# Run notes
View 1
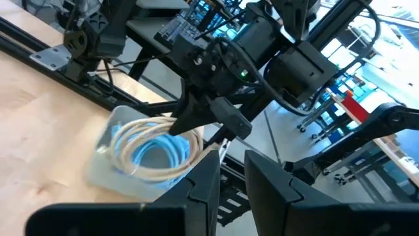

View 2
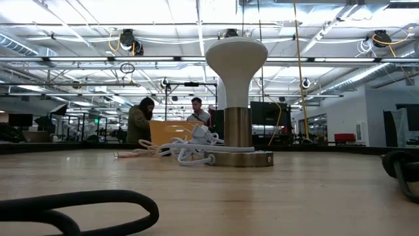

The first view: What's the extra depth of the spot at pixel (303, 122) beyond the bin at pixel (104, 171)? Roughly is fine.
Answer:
approx. 177 inches
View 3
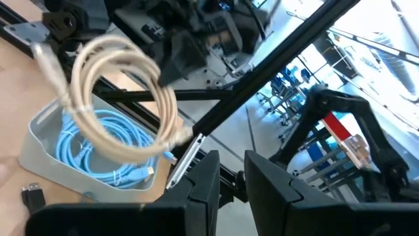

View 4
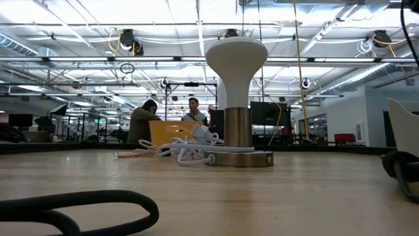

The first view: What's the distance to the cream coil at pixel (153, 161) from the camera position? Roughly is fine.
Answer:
approx. 15 inches
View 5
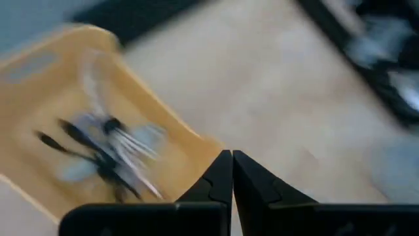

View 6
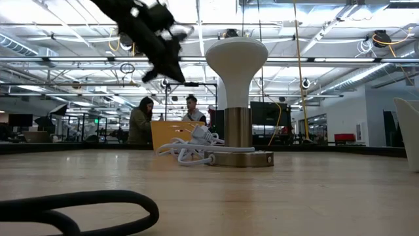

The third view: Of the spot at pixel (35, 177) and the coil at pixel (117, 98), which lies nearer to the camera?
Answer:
the spot at pixel (35, 177)
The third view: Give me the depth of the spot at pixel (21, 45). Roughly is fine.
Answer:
approx. 17 inches
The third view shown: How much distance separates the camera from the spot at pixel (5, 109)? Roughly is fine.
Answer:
approx. 14 inches
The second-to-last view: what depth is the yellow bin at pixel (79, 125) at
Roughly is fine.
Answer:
approx. 9 inches
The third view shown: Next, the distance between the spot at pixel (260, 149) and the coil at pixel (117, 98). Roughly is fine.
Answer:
approx. 128 inches
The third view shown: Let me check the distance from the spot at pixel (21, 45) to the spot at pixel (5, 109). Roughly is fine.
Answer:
approx. 7 inches
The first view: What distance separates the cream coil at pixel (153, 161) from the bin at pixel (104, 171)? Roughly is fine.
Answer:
approx. 3 inches
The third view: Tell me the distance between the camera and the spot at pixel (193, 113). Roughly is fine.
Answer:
approx. 103 inches
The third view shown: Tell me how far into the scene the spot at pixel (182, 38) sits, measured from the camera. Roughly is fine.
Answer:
approx. 12 inches
